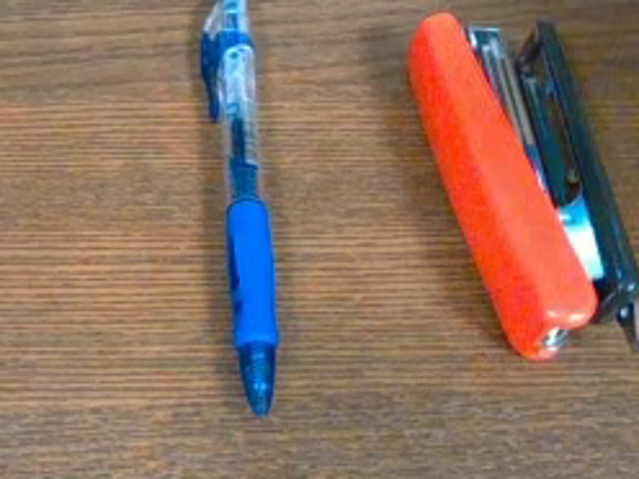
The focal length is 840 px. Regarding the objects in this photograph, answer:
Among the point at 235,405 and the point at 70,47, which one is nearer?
the point at 235,405

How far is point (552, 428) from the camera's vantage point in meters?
0.216

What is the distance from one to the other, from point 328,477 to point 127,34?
0.150 m

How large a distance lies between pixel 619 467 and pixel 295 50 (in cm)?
14.9

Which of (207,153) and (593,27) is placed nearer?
(207,153)

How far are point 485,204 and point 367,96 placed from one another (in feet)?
0.189

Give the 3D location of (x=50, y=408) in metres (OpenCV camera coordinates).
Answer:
(-0.065, 0.041, 0.195)

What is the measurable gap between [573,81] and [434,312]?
0.265 ft

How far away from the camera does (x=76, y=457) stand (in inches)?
7.48

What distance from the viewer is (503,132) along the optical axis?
236 millimetres

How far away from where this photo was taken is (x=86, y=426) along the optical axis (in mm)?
194

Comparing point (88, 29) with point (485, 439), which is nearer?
point (485, 439)

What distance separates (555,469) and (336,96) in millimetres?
121

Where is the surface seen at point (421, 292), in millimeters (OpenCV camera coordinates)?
(25, 14, 230)

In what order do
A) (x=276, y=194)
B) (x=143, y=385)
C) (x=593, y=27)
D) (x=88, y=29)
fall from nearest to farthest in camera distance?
(x=143, y=385) → (x=276, y=194) → (x=88, y=29) → (x=593, y=27)

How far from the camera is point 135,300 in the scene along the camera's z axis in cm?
21.4

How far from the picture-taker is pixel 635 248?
9.80 inches

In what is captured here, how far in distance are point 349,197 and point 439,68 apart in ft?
0.146

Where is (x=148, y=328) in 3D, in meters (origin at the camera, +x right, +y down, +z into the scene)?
(-0.044, 0.023, 0.211)

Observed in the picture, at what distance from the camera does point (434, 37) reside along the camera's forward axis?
25.4cm

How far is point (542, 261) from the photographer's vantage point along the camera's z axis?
21.5 centimetres

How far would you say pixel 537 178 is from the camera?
0.753ft

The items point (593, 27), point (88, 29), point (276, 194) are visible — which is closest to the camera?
point (276, 194)
